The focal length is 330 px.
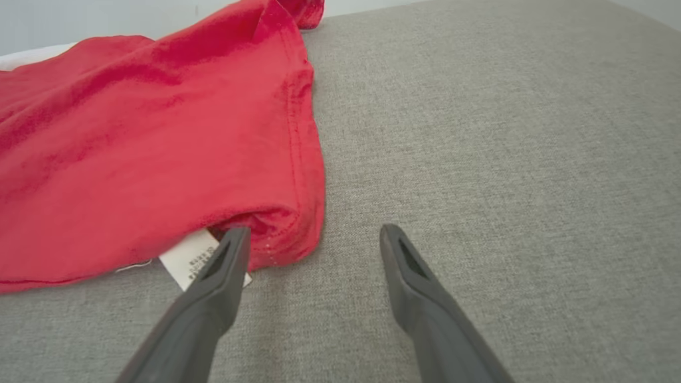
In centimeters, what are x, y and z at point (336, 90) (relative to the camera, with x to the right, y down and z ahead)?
(-0.3, -6.7, 22.0)

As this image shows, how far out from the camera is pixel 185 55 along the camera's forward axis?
25.3 centimetres

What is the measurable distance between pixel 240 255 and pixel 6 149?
20.8 cm

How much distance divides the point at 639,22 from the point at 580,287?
0.947 feet

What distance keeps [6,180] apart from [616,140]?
1.087 feet

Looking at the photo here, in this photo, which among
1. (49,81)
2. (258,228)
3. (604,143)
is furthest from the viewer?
(49,81)

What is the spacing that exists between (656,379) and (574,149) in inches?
4.10

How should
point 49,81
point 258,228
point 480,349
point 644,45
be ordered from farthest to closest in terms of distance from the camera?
point 49,81 → point 644,45 → point 258,228 → point 480,349

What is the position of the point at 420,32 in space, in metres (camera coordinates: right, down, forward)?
(0.067, -0.134, 0.280)

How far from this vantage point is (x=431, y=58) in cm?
24.0

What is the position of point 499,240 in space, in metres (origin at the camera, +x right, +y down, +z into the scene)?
(0.065, 0.020, 0.136)

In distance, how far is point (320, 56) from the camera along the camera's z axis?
26.4 cm

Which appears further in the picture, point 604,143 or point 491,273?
point 604,143

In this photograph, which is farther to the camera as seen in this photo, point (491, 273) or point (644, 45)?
point (644, 45)

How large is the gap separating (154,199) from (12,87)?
268mm

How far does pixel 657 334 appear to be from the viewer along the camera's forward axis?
107mm

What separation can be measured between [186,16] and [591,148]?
1.845 feet

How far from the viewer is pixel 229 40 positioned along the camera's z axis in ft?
0.901

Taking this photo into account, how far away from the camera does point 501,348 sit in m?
0.110

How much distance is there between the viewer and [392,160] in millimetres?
170

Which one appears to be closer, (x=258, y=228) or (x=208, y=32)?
(x=258, y=228)

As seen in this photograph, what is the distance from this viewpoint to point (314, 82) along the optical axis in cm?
23.1

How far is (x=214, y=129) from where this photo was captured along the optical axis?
187 mm
